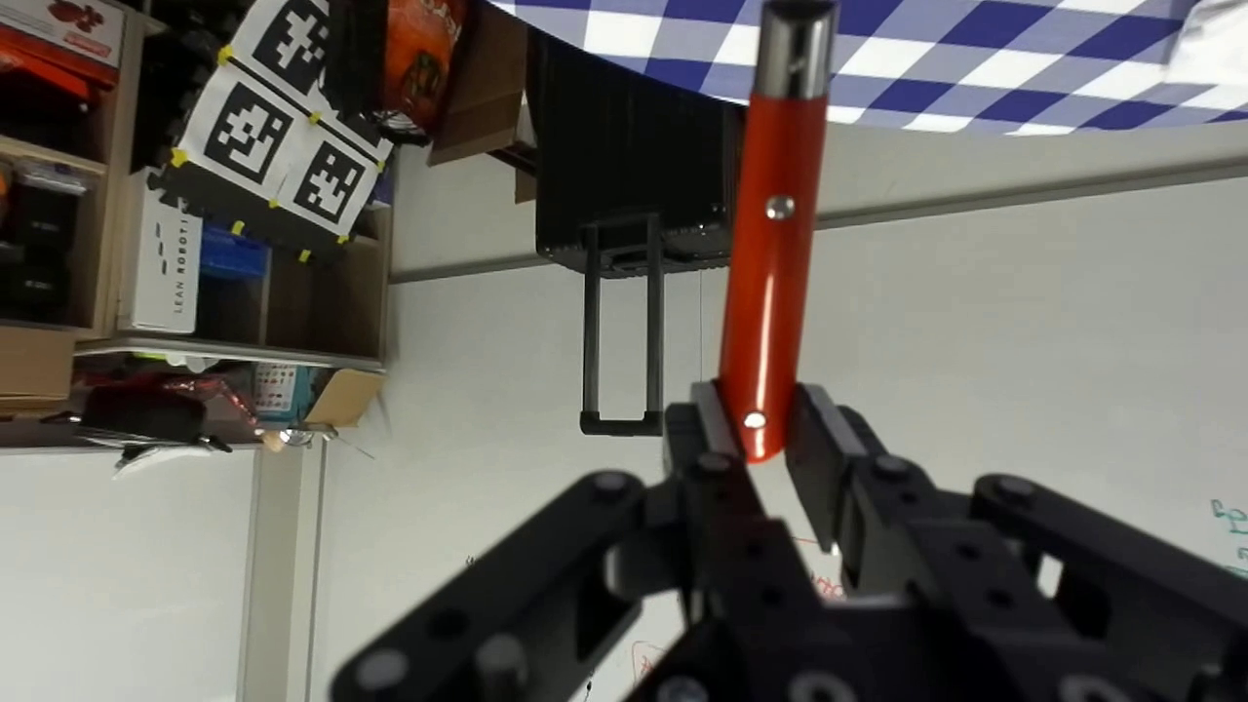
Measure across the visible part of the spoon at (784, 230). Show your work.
Actual size ≈ 1.6 cm
Endpoints: (734, 225), (812, 234)
Size in pixels = √((812 − 734)² + (234 − 225)²) = 79 px
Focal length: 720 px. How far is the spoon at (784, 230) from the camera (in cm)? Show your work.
Distance from the camera = focal length × actual size / size in pixels = 720 × 1.6 / 79 = 14.6 cm
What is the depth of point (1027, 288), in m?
1.17
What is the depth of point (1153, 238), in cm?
108.0
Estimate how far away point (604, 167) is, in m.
1.24
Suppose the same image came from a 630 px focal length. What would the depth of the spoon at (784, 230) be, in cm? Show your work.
Distance from the camera = focal length × actual size / size in pixels = 630 × 1.6 / 79 = 12.8 cm
